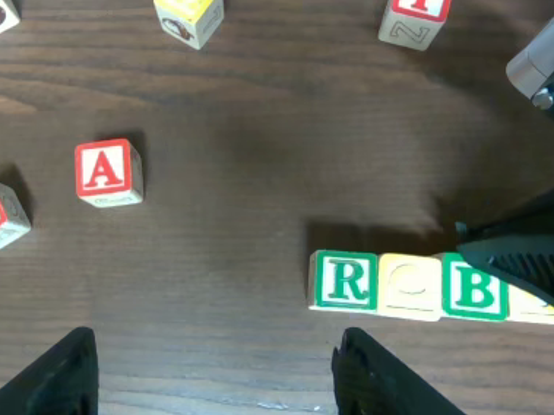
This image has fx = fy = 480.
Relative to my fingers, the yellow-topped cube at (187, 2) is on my left.
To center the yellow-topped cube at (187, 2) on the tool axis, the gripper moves 0.6 inches left and 1.9 inches up.
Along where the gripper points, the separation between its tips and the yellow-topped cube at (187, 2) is 8.8 inches.
